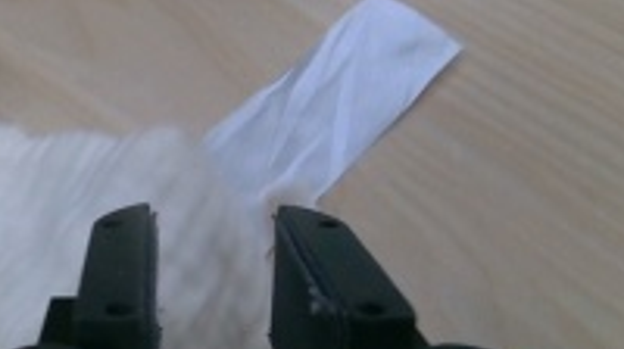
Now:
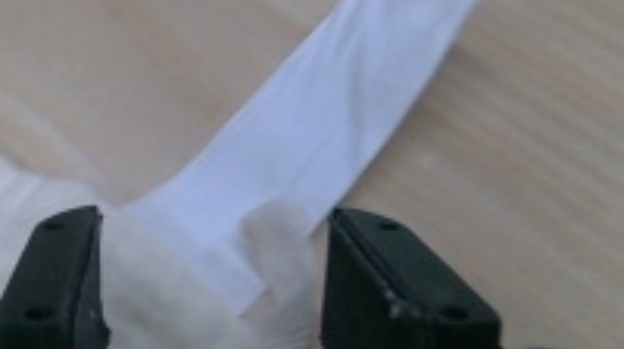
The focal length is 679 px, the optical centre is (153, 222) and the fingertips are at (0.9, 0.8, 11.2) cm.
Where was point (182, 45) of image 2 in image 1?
[248, 60]
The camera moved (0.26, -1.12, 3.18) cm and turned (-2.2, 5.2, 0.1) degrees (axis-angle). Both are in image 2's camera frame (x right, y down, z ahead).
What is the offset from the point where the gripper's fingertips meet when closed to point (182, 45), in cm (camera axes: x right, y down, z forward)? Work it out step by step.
In image 1: (248, 60)
Lens distortion: small
Without the rotation = (248, 60) rotated by (2.2, -5.2, -0.1) degrees = (186, 34)
Disparity in y = 34 − 45 = -11 px
Pixels from centre = 34 − 222 = -188 px
Depth = (focal length × move down − pixels from centre × move ahead) ÷ disparity = (679 × (-1.12) − (-188) × 3.18) ÷ (-11) = (-760.48 − (-597.84)) ÷ (-11) = -162.64 ÷ (-11) = 14.8 cm
Right of the camera = (x − centre x) × depth ÷ focal length = (182 − 153) × 14.8 ÷ 679 = 0.6 cm
Down from the camera = (y − centre y) × depth ÷ focal length = (45 − 222) × 14.8 ÷ 679 = -3.9 cm
From the fingertips = (right, down, depth) − fingertips = (0.6, -3.9, 14.8) − (0.9, 0.8, 11.2) = (-0.3, -4.7, 3.6) cm
Between the fingers? no
